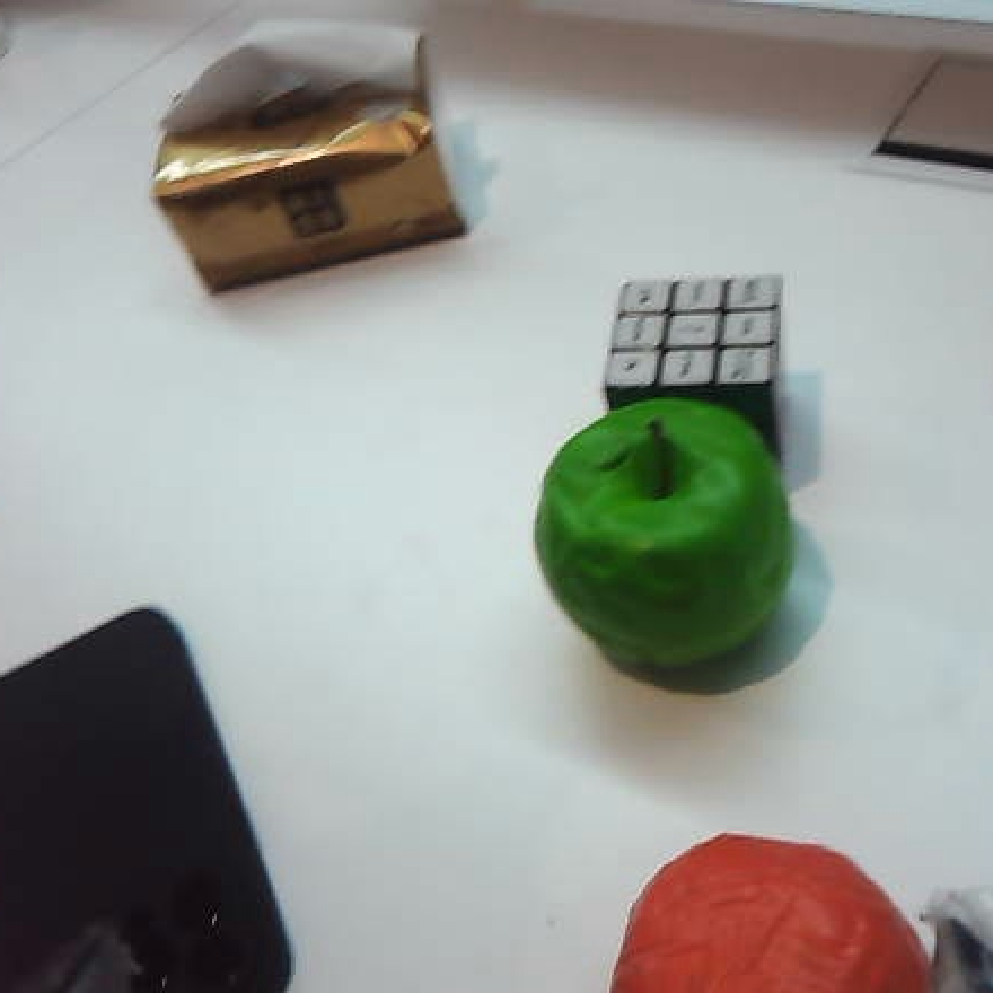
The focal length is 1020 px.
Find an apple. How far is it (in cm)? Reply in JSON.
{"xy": [666, 535], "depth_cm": 28.0}
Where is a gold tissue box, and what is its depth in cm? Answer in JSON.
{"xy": [299, 186], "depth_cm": 48.0}
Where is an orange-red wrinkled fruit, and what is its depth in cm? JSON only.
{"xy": [770, 969], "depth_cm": 20.3}
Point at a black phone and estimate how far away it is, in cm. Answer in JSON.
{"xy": [104, 818], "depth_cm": 31.9}
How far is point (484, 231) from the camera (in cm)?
51.4
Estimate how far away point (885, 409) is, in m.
0.391
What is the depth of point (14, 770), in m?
0.337
